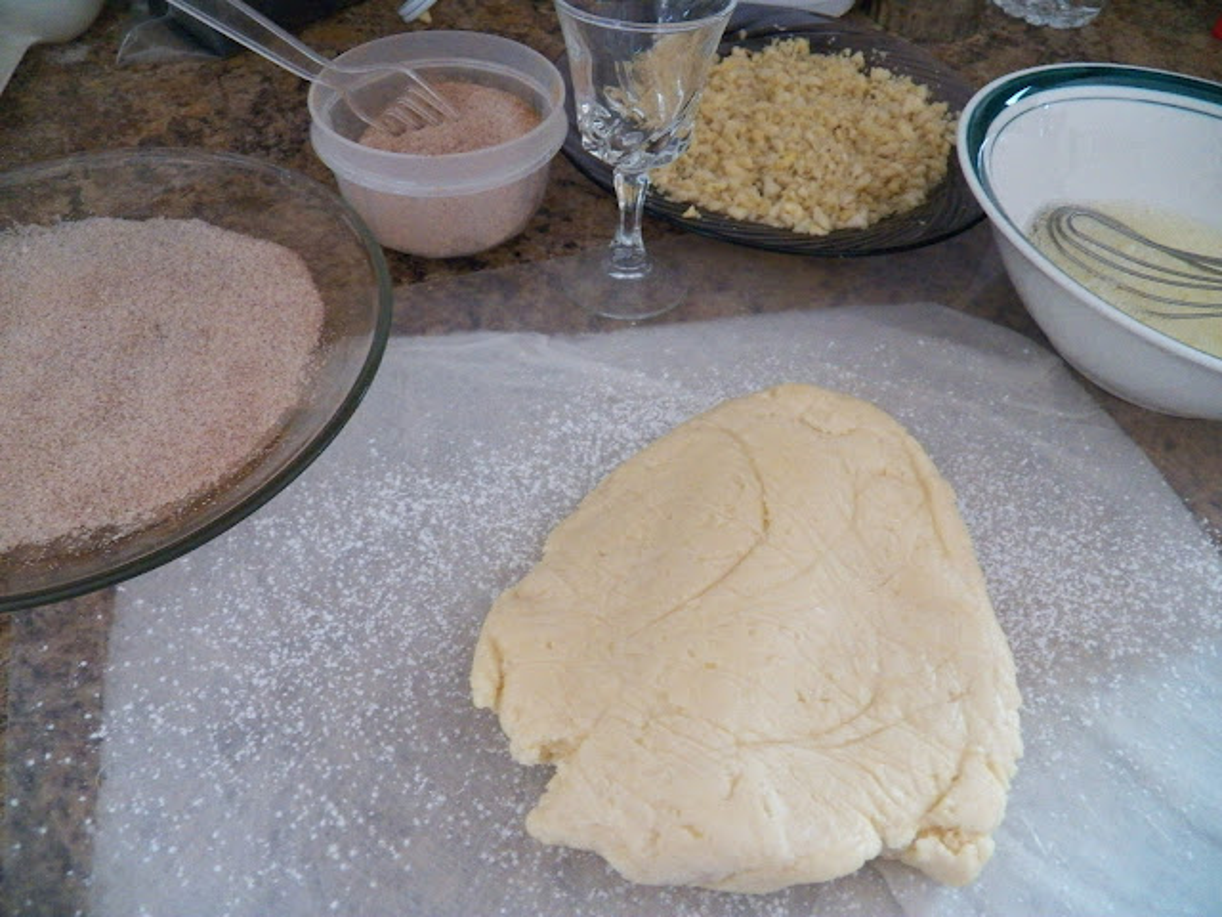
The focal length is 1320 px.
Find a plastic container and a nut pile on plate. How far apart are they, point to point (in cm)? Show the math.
Plastic container: at (453, 178), depth ≈ 59.3 cm
Nut pile on plate: at (810, 142), depth ≈ 65.0 cm
Gap across the image ≈ 17.2 cm
Depth gap = 65.0 − 59.3 = 5.7 cm
Total distance = √(gap across the image² + depth gap²) = √(17.2² + 5.7²) = 18.1 cm
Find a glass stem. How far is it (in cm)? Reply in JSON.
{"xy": [629, 228], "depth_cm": 63.3}
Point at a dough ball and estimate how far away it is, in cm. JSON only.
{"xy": [762, 658], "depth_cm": 45.8}
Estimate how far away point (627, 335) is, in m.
0.61
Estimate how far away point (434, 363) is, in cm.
59.1
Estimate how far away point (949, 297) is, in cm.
63.6
